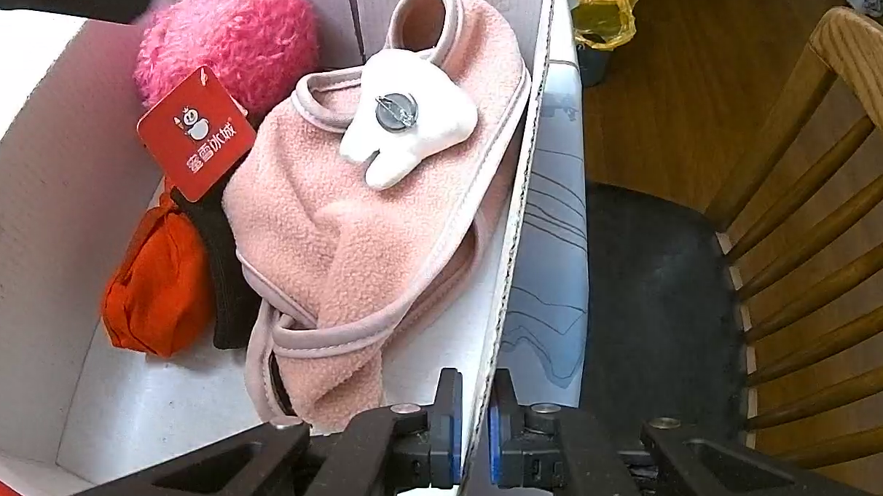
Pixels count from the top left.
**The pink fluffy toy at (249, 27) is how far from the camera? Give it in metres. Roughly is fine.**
0.21m or so.

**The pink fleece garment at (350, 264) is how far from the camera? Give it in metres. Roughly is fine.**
0.19m or so.

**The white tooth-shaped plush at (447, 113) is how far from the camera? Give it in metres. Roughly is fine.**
0.22m or so.

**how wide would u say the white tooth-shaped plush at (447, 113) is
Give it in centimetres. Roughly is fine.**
5cm, roughly.

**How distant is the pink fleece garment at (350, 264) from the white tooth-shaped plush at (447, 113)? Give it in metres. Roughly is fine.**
Roughly 0.07m.

